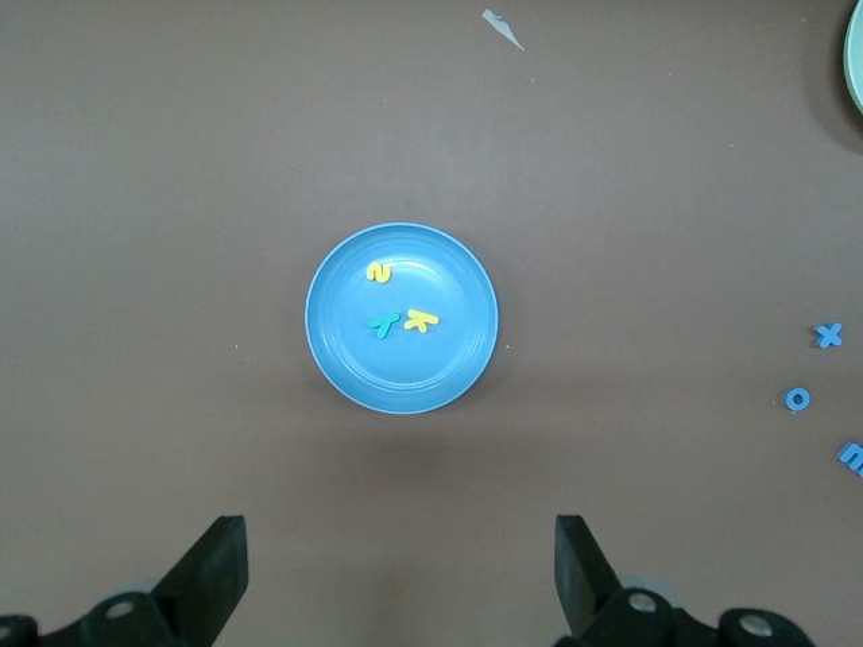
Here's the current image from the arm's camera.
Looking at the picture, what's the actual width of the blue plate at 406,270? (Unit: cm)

Roughly 19.6 centimetres.

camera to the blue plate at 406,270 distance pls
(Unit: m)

I'd estimate 0.546 metres.

